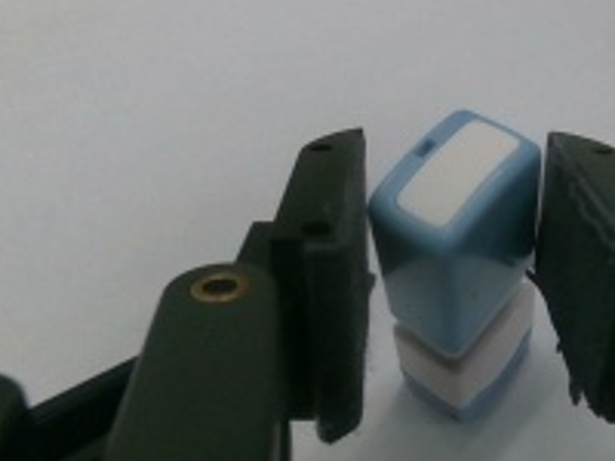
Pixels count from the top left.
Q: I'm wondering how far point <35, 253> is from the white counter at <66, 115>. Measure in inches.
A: 1.8 inches
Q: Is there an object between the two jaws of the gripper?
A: Yes, there is an object between the two jaws.
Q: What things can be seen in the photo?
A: A dark gripper and a small blue and white stamp are in view against a plain pale surface.
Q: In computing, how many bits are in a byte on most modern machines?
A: Eight bits
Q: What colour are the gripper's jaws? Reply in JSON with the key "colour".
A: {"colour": "black"}
